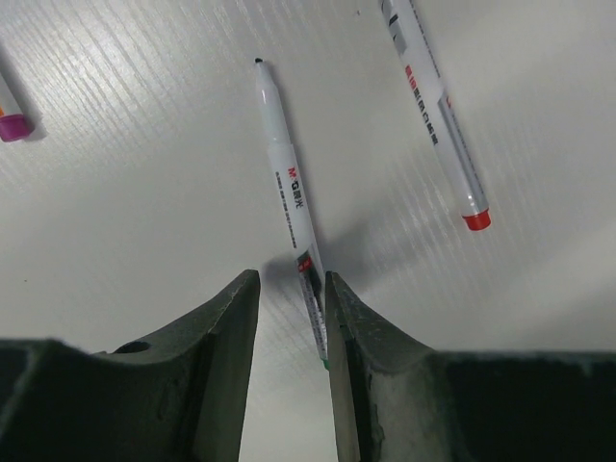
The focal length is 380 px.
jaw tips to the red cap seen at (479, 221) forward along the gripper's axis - 1.6 centimeters
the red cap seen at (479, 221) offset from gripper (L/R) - 6.6 centimeters right
